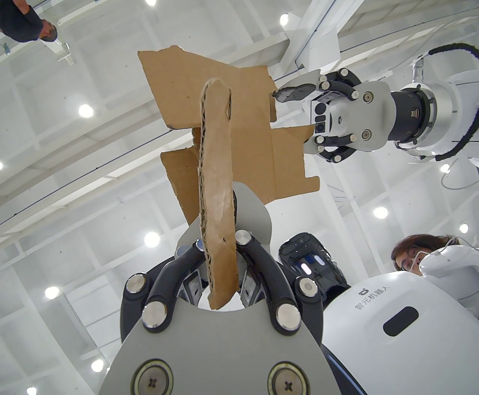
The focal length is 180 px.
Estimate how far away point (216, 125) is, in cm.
7.8
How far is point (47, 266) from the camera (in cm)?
428.9
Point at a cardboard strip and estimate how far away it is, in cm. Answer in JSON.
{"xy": [219, 195], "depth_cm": 8.0}
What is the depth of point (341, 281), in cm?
49.9
